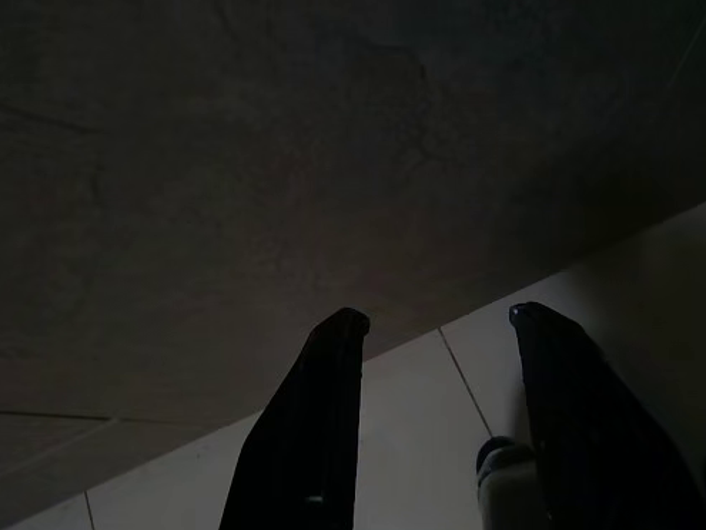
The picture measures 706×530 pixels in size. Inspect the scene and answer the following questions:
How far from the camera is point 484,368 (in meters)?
0.692

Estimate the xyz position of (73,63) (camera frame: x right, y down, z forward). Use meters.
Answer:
(-0.082, -0.059, 0.171)

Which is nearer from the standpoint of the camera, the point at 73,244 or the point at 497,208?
the point at 73,244

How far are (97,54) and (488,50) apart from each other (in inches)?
5.94

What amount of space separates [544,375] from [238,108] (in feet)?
0.527

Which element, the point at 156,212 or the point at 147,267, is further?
the point at 147,267

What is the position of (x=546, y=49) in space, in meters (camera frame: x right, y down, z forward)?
(0.088, -0.098, 0.254)

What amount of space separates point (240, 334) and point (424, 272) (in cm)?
15.2

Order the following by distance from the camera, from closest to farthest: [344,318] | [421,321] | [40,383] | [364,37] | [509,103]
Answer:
[344,318]
[364,37]
[509,103]
[40,383]
[421,321]

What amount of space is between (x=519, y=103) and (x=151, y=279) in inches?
8.18

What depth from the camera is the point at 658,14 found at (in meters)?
0.265

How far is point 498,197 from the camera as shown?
15.09 inches

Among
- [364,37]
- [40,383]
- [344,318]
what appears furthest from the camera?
[40,383]

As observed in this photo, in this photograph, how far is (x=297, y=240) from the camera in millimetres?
324

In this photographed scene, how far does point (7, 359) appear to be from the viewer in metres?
0.320

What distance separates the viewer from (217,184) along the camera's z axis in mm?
249

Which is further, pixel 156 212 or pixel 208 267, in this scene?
pixel 208 267

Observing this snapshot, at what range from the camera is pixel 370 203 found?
1.048 feet

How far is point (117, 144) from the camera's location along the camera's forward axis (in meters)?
0.206

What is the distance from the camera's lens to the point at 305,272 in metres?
0.369

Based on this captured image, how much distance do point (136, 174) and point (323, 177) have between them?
0.086 meters

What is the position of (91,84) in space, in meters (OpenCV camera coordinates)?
(-0.080, -0.056, 0.180)

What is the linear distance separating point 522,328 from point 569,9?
190 mm
